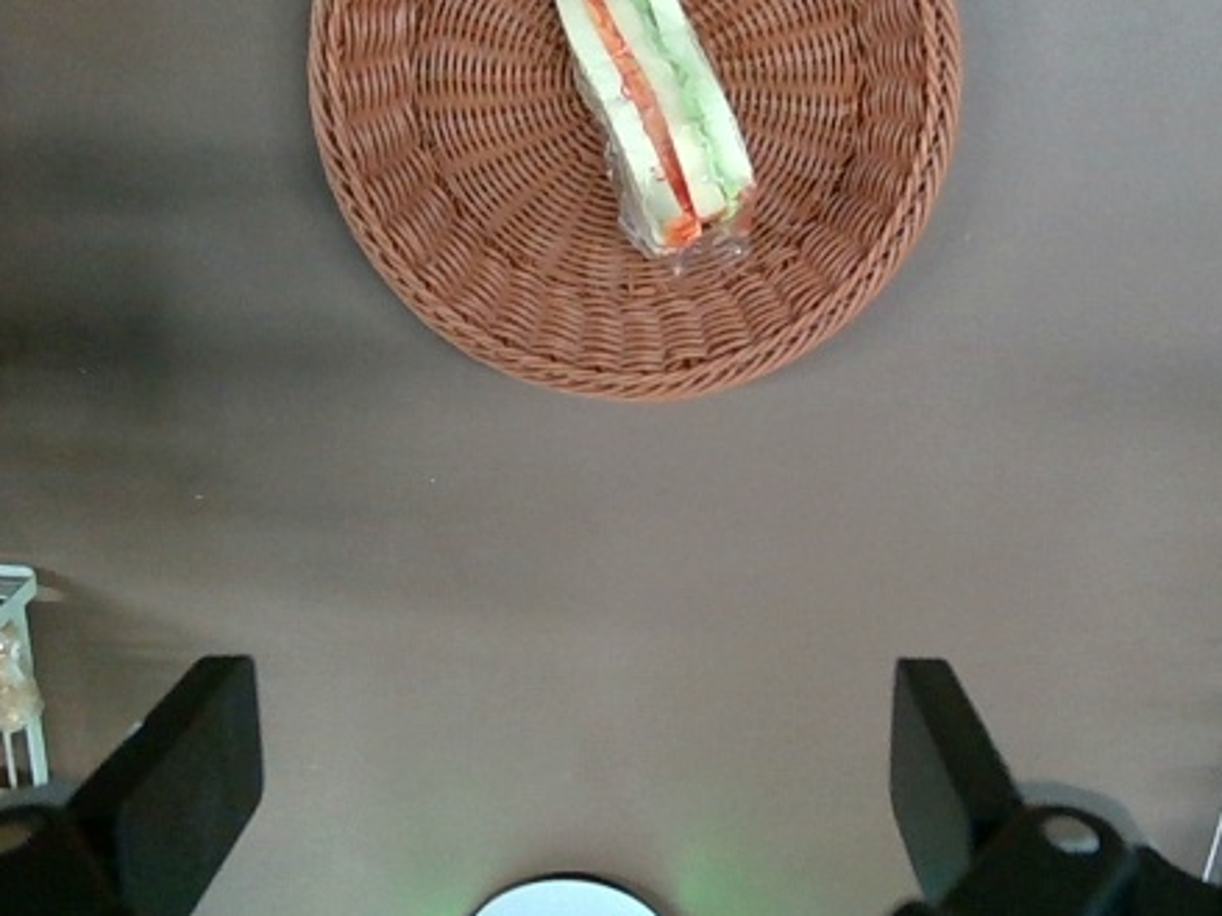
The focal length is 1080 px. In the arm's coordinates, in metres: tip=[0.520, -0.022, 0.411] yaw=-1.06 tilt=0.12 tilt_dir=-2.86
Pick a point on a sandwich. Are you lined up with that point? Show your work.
Sandwich: pixel (652, 96)
Going straight down, the gripper lands at: (652, 242)
Error right in the image ≈ 0.001 m
Error up in the image ≈ 0.064 m
Image right, in the arm's axes = (cos(yaw), sin(yaw)) = (cos(-1.06), sin(-1.06)) = (0.489, -0.872)
Image up, in the arm's axes = (-sin(yaw), cos(yaw)) = (0.872, 0.489)
Move = error right * image right + error up * image up = 0.001 * (0.489, -0.872) + 0.064 * (0.872, 0.489) = (0.056, 0.030) m
New position = tip + move = (0.520, -0.022) + (0.056, 0.030) = (0.576, 0.008) m
Length of the move = sqrt(0.056^2 + 0.030^2) = 0.064 m
Lined up (within 0.02 m)? 0.064 >= 0.02, so no
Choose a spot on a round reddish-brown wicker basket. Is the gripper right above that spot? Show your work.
Round reddish-brown wicker basket: pixel (466, 204)
Going straight down, the gripper lands at: (652, 242)
Error right in the image ≈ -0.097 m
Error up in the image ≈ 0.004 m
Image right, in the arm's axes = (cos(yaw), sin(yaw)) = (cos(-1.06), sin(-1.06)) = (0.489, -0.872)
Image up, in the arm's axes = (-sin(yaw), cos(yaw)) = (0.872, 0.489)
Move = error right * image right + error up * image up = -0.097 * (0.489, -0.872) + 0.004 * (0.872, 0.489) = (-0.044, 0.087) m
New position = tip + move = (0.520, -0.022) + (-0.044, 0.087) = (0.476, 0.065) m
Length of the move = sqrt((-0.044)^2 + 0.087^2) = 0.097 m
Lined up (within 0.02 m)? 0.097 >= 0.02, so no
